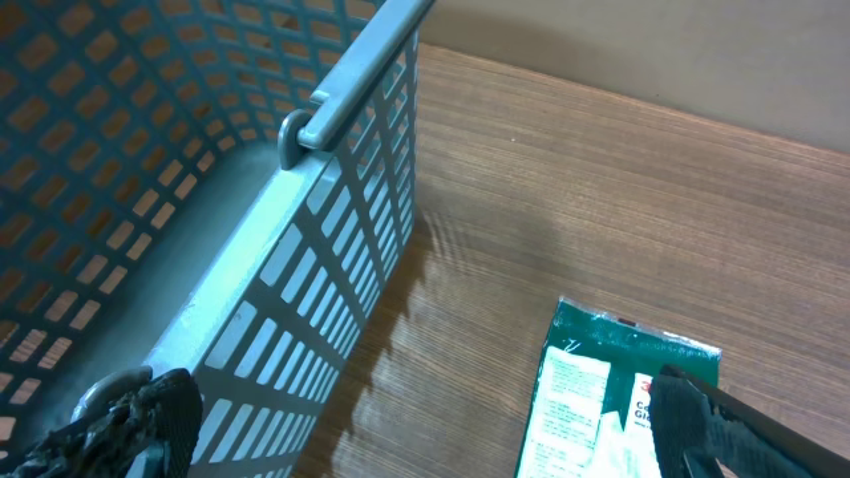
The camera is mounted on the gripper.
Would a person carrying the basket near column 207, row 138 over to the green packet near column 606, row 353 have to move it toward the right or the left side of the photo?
Right
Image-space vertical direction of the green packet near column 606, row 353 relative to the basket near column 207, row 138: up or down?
Down
